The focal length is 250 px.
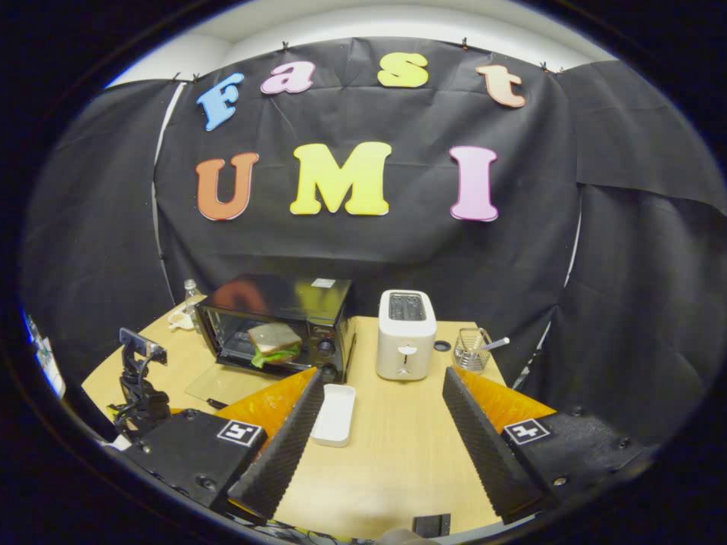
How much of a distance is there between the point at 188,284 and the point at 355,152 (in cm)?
72.6

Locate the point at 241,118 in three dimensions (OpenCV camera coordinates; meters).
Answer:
(-0.548, -0.770, 0.758)

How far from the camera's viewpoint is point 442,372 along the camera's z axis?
537mm

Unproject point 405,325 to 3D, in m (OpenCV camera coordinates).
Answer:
(0.085, 0.122, 0.482)

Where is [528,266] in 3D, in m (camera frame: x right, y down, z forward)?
(0.625, -0.029, 0.775)

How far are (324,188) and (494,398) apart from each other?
2.876 feet

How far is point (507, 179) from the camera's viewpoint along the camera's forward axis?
69.6 centimetres

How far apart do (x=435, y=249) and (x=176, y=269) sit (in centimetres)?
125.8

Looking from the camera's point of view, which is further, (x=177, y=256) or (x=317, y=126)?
(x=177, y=256)

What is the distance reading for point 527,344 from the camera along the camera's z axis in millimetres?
876

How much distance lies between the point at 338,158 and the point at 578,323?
113.6 centimetres

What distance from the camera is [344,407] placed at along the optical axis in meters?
0.398

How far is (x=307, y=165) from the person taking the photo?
31.85 inches

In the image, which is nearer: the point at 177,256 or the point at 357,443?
the point at 357,443

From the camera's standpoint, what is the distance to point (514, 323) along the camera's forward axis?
2.804 feet

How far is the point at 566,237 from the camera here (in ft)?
2.289

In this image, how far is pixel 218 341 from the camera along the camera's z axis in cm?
50.3

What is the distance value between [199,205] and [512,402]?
4.072ft

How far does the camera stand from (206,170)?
848mm

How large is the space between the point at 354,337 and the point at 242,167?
86.4 centimetres

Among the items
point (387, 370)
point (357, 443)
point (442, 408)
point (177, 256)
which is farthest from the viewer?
point (177, 256)

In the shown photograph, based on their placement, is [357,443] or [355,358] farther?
[355,358]

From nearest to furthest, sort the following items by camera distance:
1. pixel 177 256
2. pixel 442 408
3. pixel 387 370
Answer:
pixel 442 408, pixel 387 370, pixel 177 256
